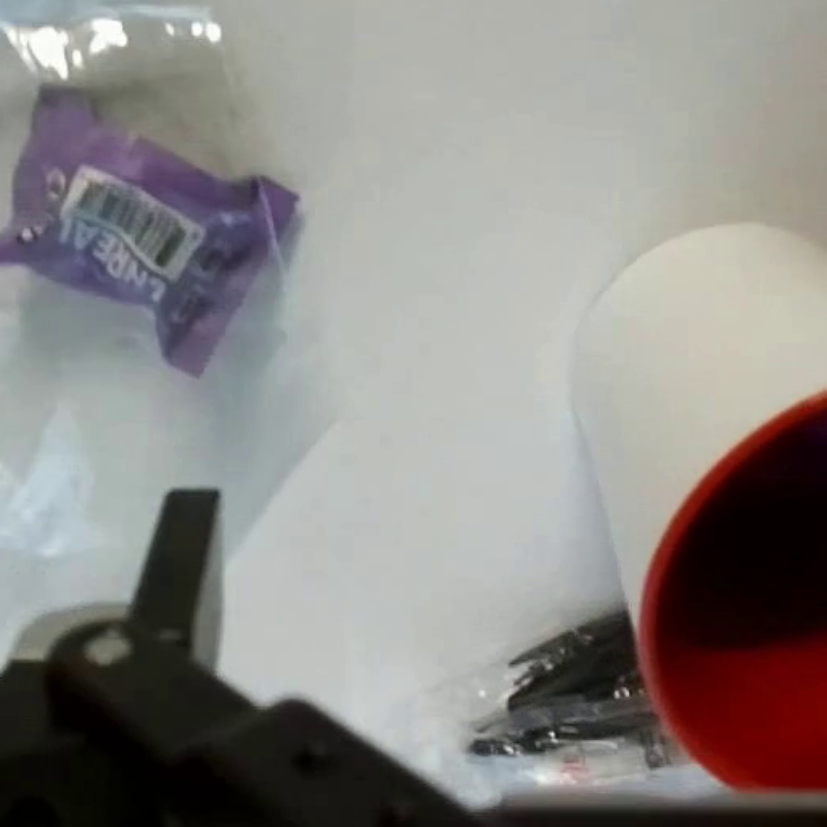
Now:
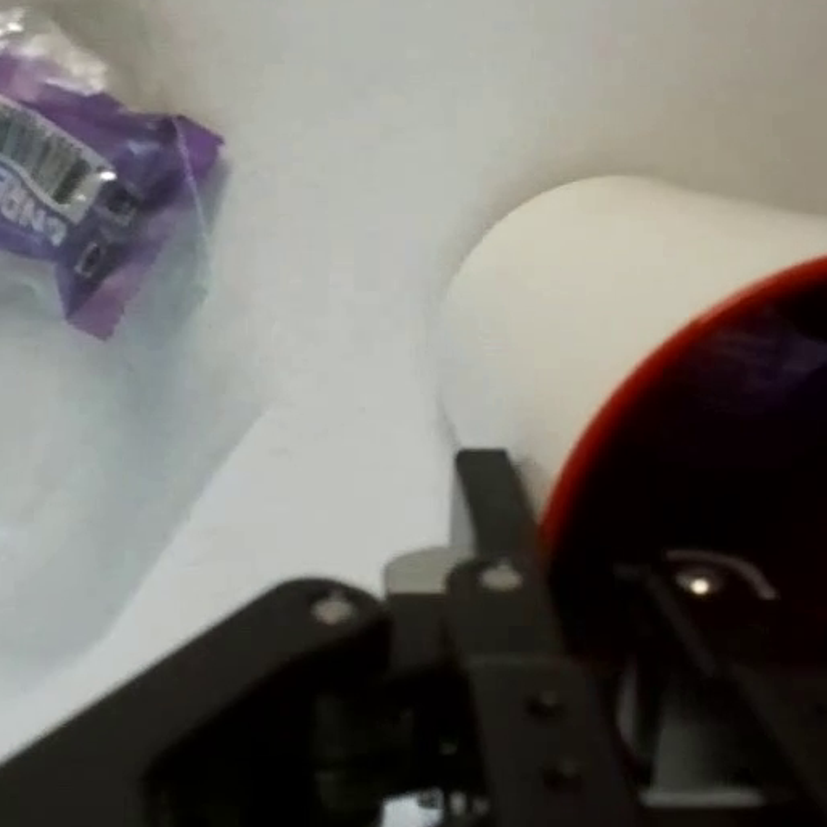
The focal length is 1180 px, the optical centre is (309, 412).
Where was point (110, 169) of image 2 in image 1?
[203, 235]
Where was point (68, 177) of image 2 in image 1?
[167, 244]
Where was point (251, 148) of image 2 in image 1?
[325, 202]
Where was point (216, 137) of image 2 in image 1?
[293, 195]
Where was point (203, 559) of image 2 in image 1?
[279, 555]
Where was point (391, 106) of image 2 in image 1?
[451, 172]
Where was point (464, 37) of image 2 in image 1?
[517, 112]
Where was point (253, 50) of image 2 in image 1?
[328, 124]
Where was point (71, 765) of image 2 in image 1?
on the gripper
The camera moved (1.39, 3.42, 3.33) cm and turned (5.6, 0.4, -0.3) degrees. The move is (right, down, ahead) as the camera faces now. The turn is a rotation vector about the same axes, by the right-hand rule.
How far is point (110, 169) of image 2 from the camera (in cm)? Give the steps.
Match in image 1: (203, 235)
Lens distortion: small
Corrected for the turn = (203, 235) rotated by (-5.6, -0.4, 0.3) degrees = (196, 351)
Parallax in y = 351 - 169 = 182 px
Pixels from centre = 351 - 412 = -61 px
Depth = (focal length * move down - pixels from centre * move ahead) / parallax = (1180 * 3.42 - (-61) * 3.33) / 182 = (4035.6 - (-203.13)) / 182 = 4238.73 / 182 = 23.3 cm
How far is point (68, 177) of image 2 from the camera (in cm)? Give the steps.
Match in image 1: (167, 244)
Lens distortion: small
Corrected for the turn = (167, 244) rotated by (-5.6, -0.4, 0.3) degrees = (161, 360)
Parallax in y = 360 - 177 = 183 px
Pixels from centre = 360 - 412 = -52 px
Depth = (focal length * move down - pixels from centre * move ahead) / parallax = (1180 * 3.42 - (-52) * 3.33) / 183 = (4035.6 - (-173.16)) / 183 = 4208.76 / 183 = 23.0 cm
